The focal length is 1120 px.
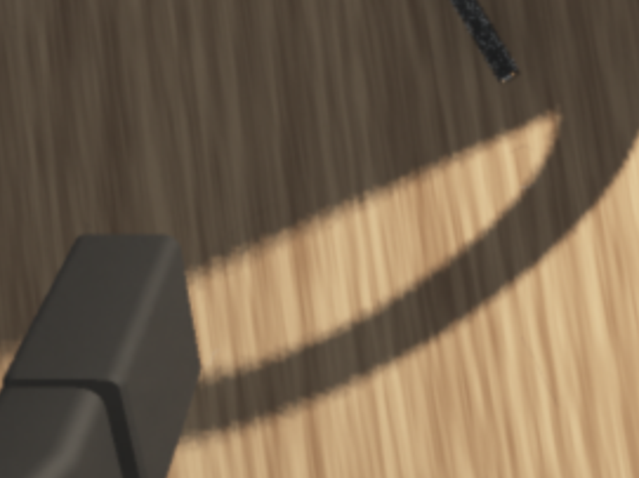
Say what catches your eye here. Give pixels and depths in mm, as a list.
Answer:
- bolt [475,17]: 210 mm

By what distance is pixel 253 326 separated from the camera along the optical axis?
229 millimetres

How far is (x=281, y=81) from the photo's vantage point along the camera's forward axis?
8.92 inches

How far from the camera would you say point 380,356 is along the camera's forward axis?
22.2 cm

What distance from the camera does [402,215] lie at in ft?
0.72
